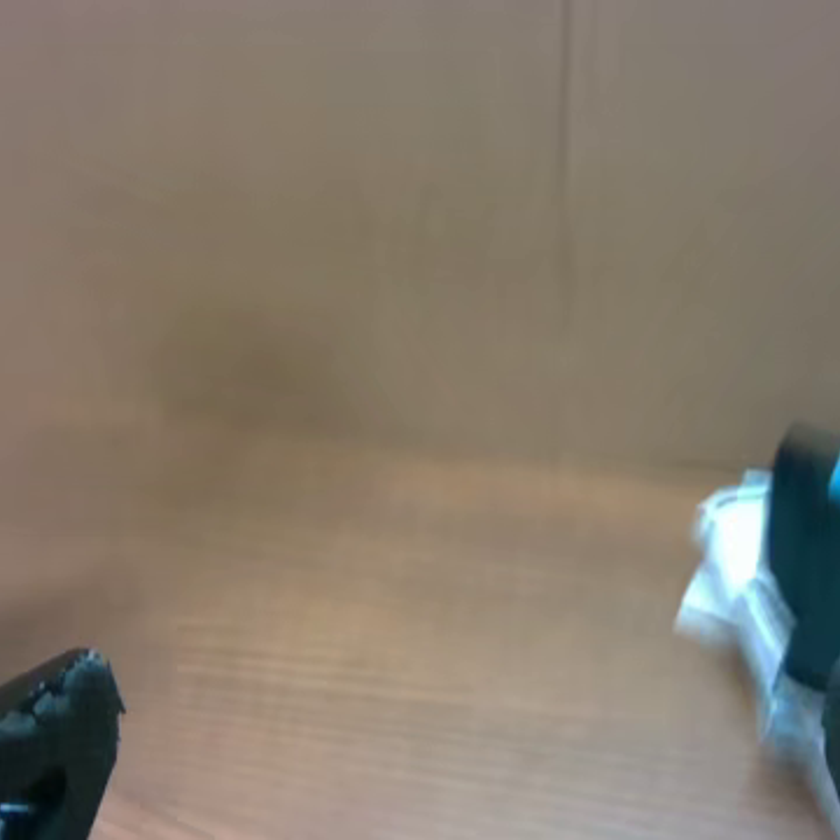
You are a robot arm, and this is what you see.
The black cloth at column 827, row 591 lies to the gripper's right.
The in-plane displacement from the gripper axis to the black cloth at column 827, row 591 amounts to 18.0 cm right and 16.8 cm down.
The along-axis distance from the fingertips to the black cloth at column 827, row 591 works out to 24.0 cm.
